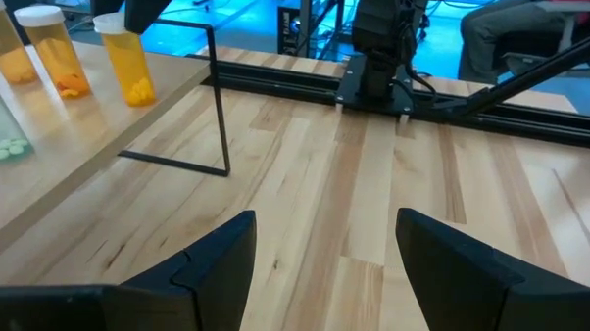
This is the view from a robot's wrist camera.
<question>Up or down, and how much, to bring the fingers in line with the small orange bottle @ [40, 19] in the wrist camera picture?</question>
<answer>Up: 0.078 m.</answer>
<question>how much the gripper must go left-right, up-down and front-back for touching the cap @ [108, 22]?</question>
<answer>Left: 0.132 m / up: 0.075 m / forward: 0.125 m.</answer>
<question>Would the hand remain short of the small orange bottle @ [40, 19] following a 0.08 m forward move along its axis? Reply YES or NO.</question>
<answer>YES.</answer>
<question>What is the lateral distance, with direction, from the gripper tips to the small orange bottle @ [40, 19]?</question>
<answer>Left: 0.182 m.</answer>
